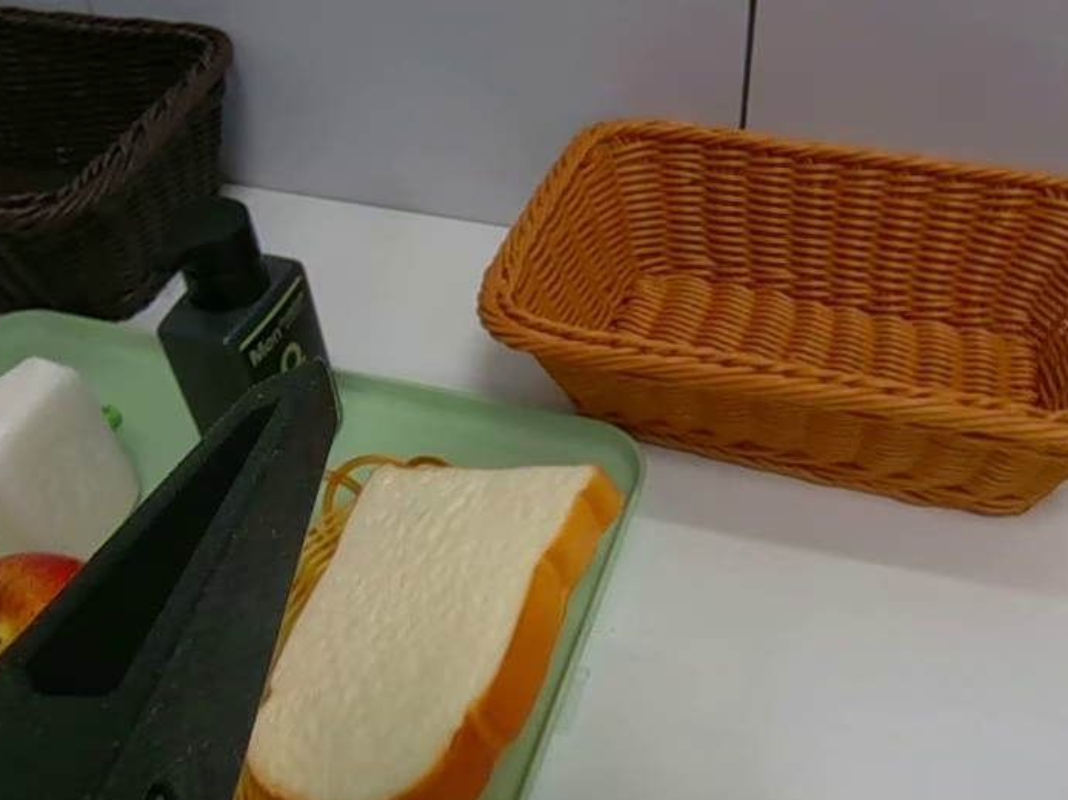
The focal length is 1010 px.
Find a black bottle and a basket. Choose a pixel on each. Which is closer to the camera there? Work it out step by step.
Black bottle: pixel (237, 331), depth ≈ 39.3 cm
Basket: pixel (839, 316), depth ≈ 55.6 cm
Compare the depths: 39.3 < 55.6
Answer: black bottle
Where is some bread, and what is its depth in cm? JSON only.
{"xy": [408, 673], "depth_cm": 31.8}
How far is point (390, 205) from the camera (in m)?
0.654
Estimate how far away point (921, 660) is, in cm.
41.0
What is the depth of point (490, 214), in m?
0.635
